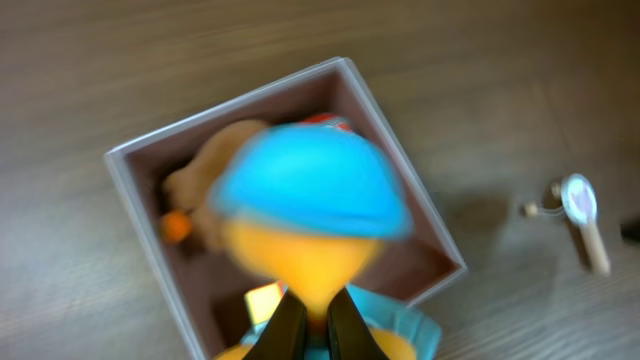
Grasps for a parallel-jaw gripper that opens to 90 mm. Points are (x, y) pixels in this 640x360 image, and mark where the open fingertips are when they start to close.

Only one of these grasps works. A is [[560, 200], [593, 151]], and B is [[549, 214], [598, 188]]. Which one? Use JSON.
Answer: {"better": "B", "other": "finger_hits_object"}

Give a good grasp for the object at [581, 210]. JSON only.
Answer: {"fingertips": [[541, 209], [607, 202]]}

